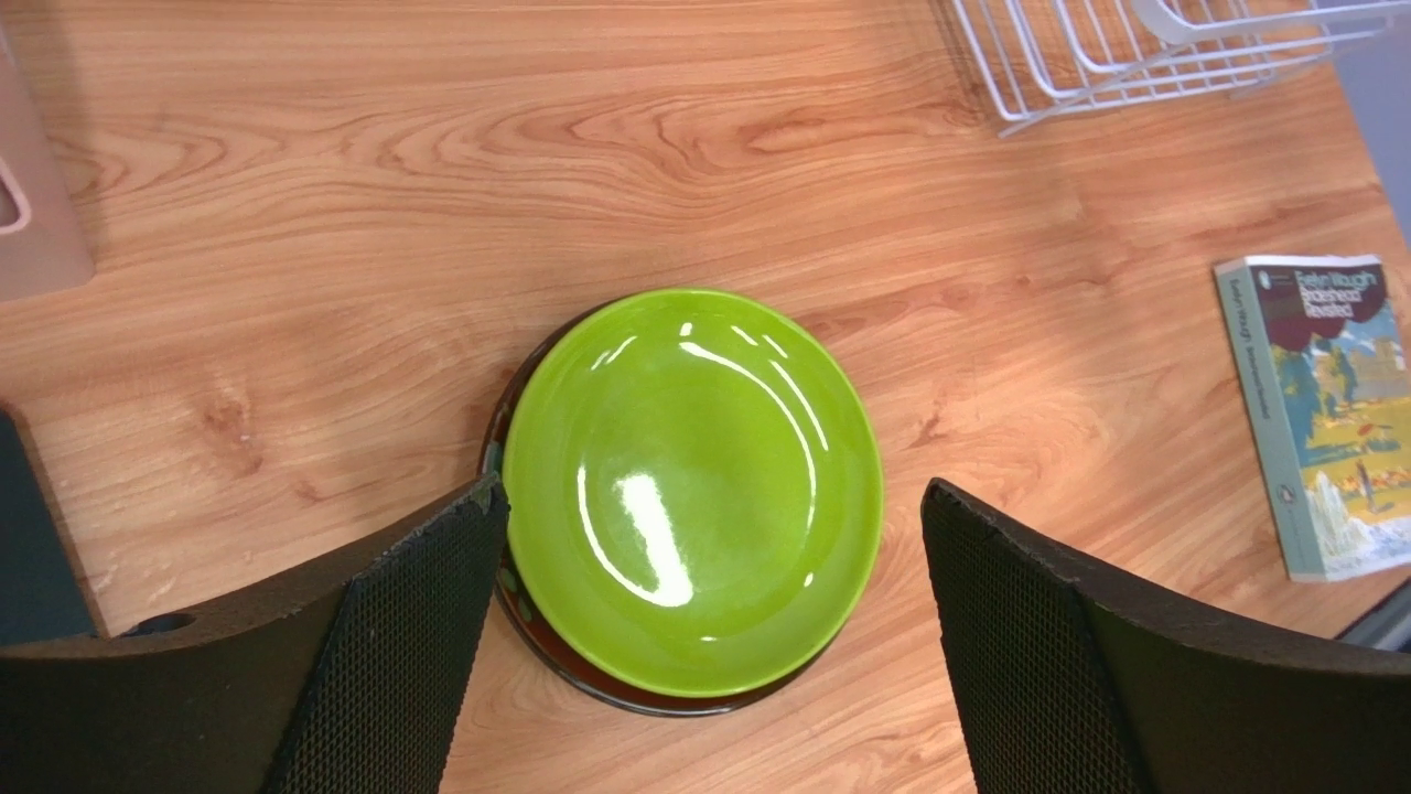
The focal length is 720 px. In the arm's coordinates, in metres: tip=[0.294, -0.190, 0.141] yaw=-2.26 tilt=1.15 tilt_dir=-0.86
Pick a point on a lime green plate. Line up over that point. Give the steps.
Lime green plate: pixel (692, 464)
Going straight down, the gripper lands at: (592, 530)
Error right in the image ≈ 0.039 m
Error up in the image ≈ 0.027 m
Image right, in the arm's axes = (cos(yaw), sin(yaw)) = (cos(-2.26), sin(-2.26)) = (-0.636, -0.772)
Image up, in the arm's axes = (-sin(yaw), cos(yaw)) = (0.772, -0.636)
Move = error right · image right + error up · image up = 0.039 · (-0.636, -0.772) + 0.027 · (0.772, -0.636) = (-0.004, -0.047) m
Goal = tip + move = (0.294, -0.190) + (-0.004, -0.047) = (0.290, -0.237) m
Distance to move = √((-0.004)² + (-0.047)²) = 0.047 m
Already lined up (within 0.02 m)? 0.047 ≥ 0.02, so no
